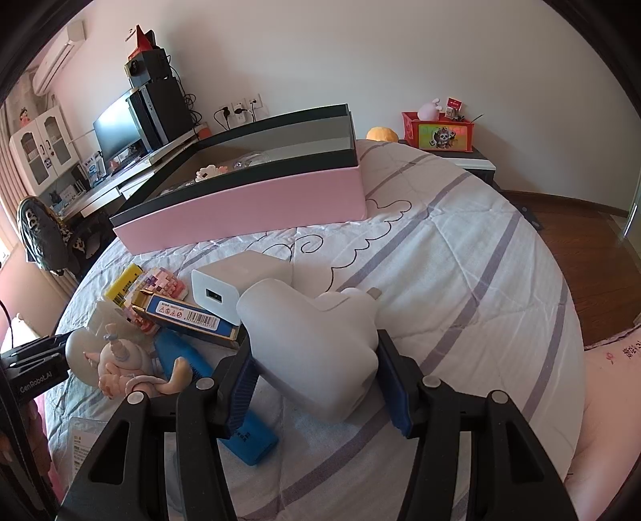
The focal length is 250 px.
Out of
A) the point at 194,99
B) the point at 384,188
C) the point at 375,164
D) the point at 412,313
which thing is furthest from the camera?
the point at 194,99

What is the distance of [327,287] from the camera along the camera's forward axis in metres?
0.150

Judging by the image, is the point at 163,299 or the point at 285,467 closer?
the point at 285,467

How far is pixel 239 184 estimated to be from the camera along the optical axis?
0.580 feet

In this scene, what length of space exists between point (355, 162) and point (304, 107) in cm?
122.7

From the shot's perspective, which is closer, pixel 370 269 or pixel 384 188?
pixel 370 269

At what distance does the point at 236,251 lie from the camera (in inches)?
7.75

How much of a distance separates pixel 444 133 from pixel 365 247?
1.125 meters

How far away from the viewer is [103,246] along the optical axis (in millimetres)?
1256

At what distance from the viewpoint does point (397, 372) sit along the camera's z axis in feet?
0.266

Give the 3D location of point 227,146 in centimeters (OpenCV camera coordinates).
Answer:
(-15.1, -22.0, 36.5)

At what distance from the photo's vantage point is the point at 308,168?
0.538 ft

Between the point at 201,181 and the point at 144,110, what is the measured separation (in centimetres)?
120.7

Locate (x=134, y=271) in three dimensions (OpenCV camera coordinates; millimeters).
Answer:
(-163, -3, 179)

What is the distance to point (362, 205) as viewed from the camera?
0.181 metres

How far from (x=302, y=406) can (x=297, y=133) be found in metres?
0.378

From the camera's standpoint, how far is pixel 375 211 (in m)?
0.194

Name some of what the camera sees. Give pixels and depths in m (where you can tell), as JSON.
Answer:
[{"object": "box", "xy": [256, 204], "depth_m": 0.189}, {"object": "charger", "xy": [236, 289]}]
